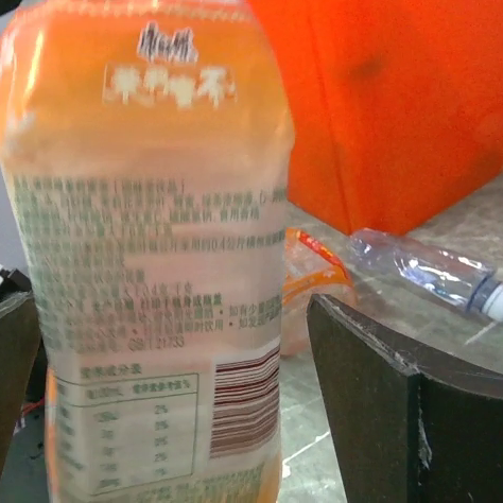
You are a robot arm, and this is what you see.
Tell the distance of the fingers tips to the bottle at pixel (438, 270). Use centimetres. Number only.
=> 37.5
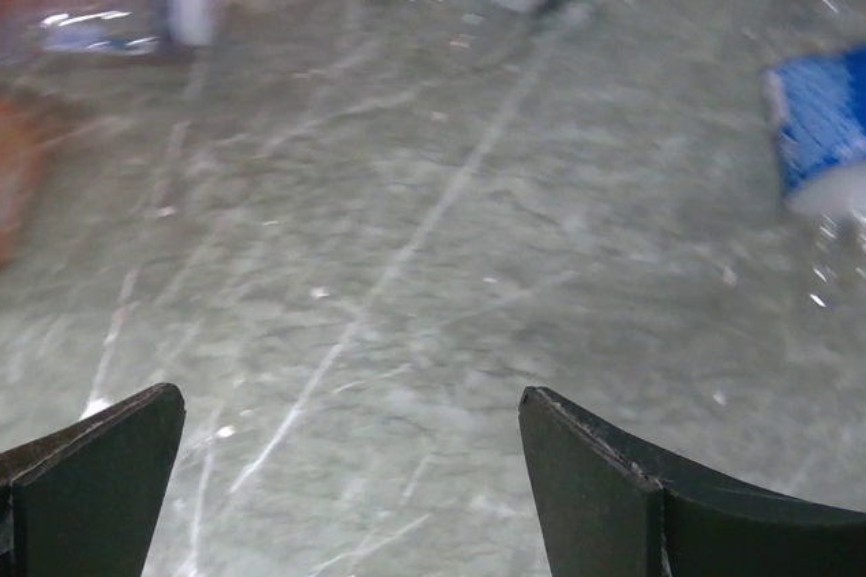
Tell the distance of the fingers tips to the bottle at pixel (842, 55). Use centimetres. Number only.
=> 33.1
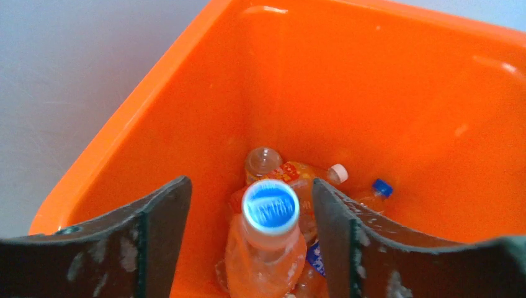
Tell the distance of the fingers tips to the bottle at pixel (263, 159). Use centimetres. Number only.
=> 29.5
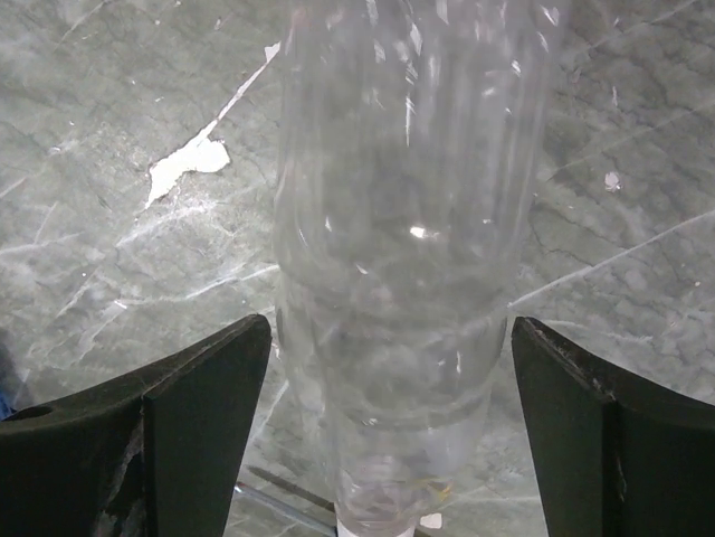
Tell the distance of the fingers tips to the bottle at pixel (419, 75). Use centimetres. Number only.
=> 8.6
